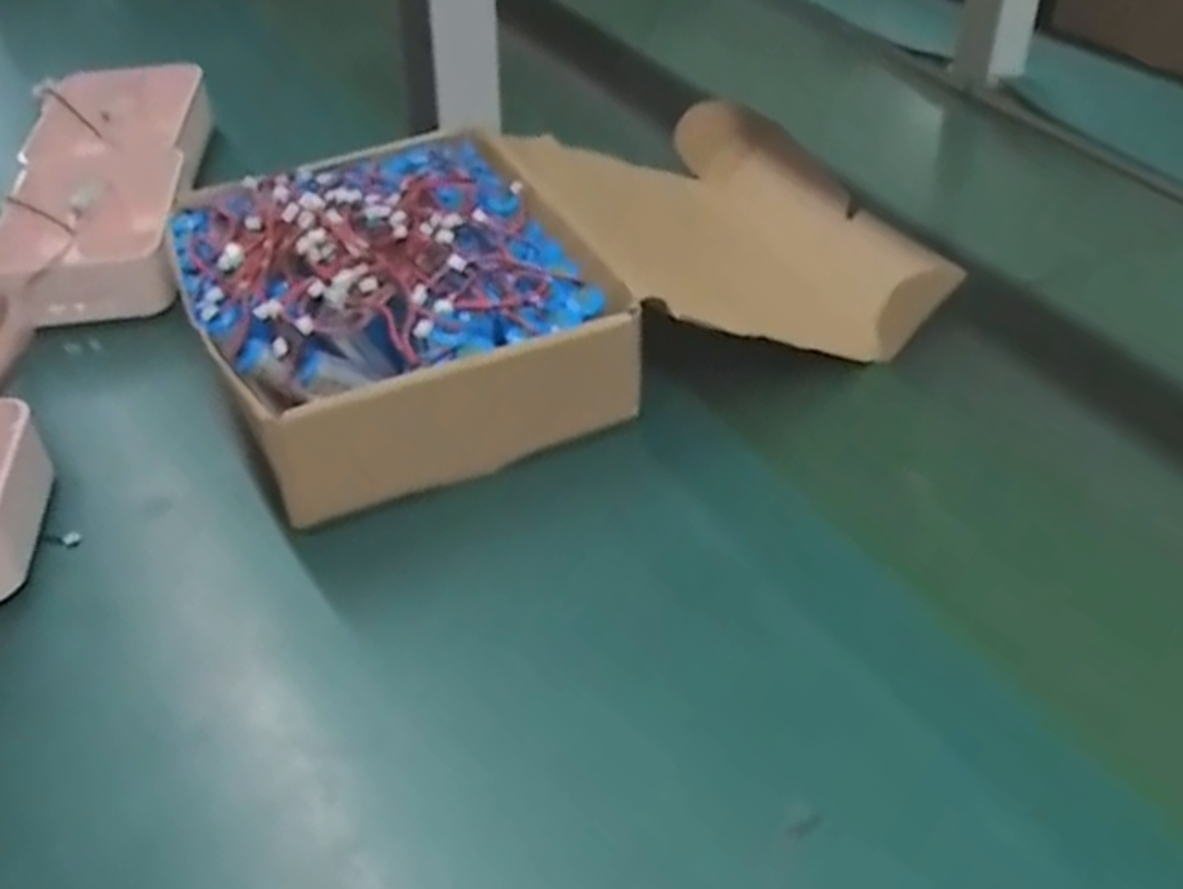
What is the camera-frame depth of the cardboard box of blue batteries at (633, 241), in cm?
67.9
